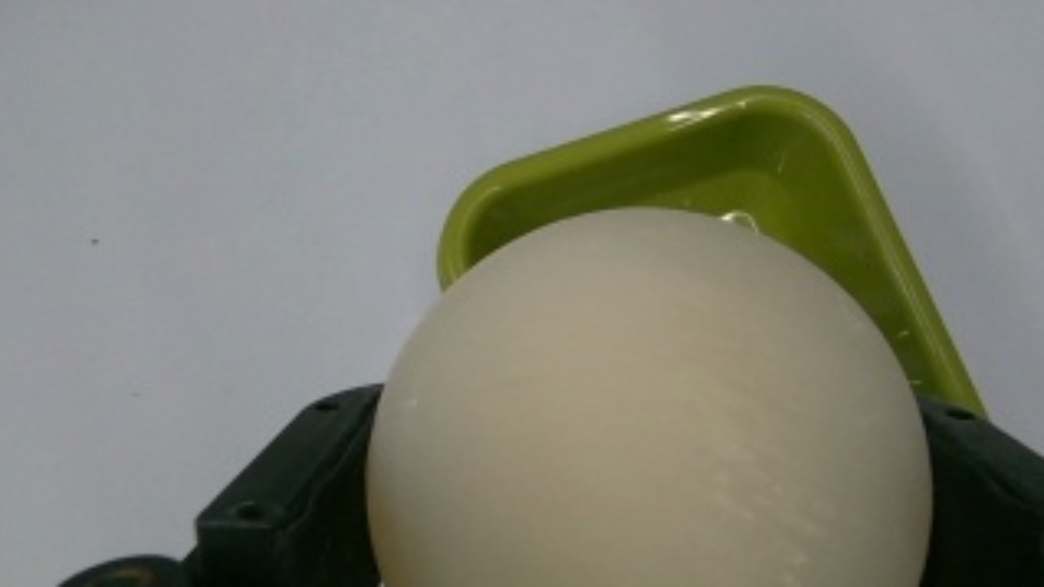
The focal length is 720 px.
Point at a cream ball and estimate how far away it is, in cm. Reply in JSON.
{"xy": [651, 450], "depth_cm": 7.0}
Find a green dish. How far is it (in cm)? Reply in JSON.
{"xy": [746, 155], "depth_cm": 16.5}
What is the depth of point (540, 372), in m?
0.07
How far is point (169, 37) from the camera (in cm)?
20.9
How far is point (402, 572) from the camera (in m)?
0.08
